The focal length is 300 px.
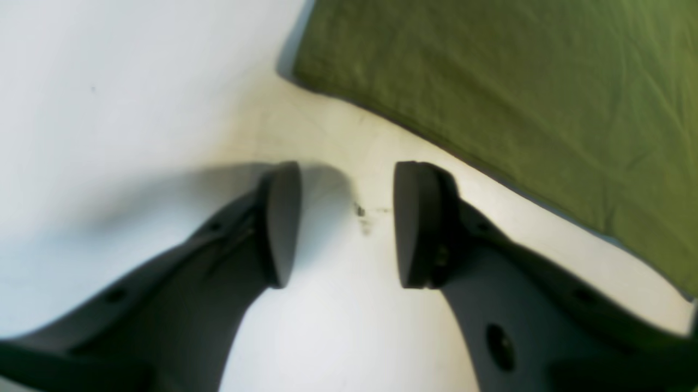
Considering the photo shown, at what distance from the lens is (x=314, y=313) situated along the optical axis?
11.9 centimetres

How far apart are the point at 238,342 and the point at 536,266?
3.99 inches

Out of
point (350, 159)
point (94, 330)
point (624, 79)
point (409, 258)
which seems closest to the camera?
point (94, 330)

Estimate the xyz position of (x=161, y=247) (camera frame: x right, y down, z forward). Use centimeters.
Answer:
(-6.7, 1.7, 10.2)

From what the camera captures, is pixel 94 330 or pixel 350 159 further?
pixel 350 159

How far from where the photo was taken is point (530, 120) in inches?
6.61

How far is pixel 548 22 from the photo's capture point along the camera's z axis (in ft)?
0.571

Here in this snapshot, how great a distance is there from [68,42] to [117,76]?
16 mm

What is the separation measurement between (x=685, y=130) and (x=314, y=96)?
0.991 ft

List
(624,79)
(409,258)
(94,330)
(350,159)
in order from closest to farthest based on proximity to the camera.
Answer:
(94,330)
(409,258)
(350,159)
(624,79)

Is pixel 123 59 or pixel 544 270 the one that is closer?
pixel 544 270

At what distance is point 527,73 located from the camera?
16.7 centimetres

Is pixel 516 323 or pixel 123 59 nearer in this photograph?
pixel 516 323

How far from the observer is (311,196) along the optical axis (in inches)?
4.74

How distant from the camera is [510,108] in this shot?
0.162 meters

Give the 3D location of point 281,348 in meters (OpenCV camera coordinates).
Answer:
(-0.028, 0.058, 0.114)

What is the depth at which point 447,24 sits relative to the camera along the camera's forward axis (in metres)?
0.145

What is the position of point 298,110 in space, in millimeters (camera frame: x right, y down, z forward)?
(-23, -36, 119)

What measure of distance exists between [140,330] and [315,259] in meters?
0.071

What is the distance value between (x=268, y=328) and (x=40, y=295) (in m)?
0.072

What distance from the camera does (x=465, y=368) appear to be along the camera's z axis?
14.5 centimetres

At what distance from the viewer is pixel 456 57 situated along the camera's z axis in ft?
0.484

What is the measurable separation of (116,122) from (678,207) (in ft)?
1.186
